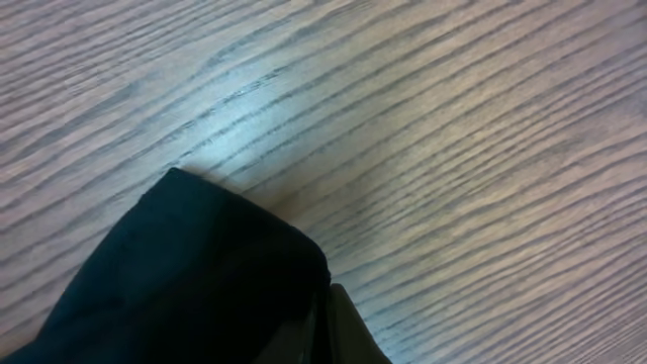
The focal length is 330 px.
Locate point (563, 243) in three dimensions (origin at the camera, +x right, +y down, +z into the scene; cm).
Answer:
(13.2, 3.4, 17.6)

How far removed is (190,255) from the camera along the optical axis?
151 mm

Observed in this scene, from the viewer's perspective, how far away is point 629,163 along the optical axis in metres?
0.18

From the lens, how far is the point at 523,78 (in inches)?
6.61

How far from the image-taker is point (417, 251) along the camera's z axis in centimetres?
16.6

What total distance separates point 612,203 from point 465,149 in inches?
3.63

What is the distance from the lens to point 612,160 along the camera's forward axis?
17.7cm

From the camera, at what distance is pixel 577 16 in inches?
6.68

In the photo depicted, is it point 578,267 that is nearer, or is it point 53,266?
point 53,266

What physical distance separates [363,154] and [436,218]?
5.0 centimetres

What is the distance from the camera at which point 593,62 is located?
172 millimetres

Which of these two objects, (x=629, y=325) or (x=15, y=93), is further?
(x=629, y=325)

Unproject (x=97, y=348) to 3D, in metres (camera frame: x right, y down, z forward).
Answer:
(-0.101, 0.076, 0.147)

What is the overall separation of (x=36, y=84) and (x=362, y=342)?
0.17m

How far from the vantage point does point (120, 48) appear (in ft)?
0.47

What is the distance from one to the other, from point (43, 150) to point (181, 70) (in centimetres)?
6.9

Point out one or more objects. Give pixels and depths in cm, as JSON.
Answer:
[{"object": "dark cloth", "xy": [192, 273], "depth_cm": 15.1}]
